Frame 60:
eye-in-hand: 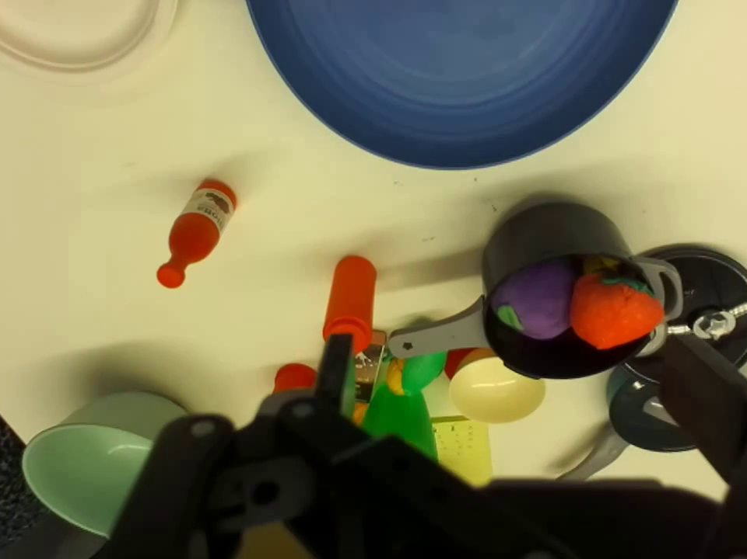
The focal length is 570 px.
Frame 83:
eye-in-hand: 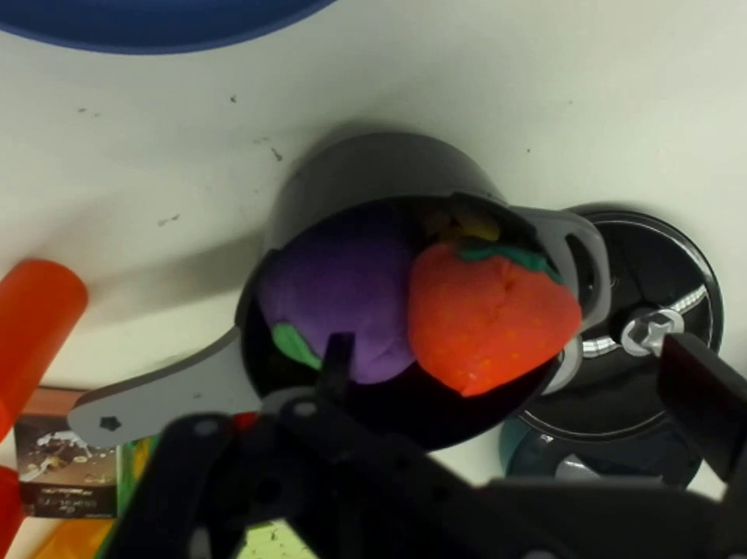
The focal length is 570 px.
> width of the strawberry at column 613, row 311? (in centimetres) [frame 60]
5.3
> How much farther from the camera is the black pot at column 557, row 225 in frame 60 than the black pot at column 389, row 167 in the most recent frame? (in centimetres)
19.4
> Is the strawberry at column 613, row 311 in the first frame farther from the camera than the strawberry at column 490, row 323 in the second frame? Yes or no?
Yes.
